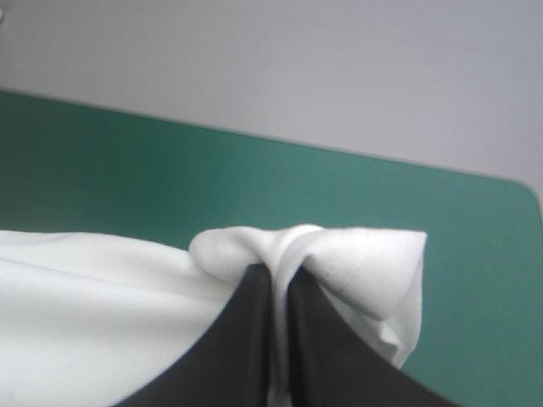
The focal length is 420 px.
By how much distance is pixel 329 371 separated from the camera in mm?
69

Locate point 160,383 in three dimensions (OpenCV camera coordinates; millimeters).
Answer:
(-17, 31, 66)

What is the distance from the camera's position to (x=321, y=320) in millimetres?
87

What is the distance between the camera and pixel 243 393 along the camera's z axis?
6.2 centimetres

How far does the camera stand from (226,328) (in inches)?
3.32

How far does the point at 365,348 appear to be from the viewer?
0.08 meters

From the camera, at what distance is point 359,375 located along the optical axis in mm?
68

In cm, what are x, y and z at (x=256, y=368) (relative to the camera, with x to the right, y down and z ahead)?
(-0.2, 3.1, 7.2)

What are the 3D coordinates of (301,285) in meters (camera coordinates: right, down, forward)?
(0.008, 0.025, 0.103)

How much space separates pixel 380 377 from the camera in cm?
6.7

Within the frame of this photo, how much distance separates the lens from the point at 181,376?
0.223 feet

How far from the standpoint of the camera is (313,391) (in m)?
0.06
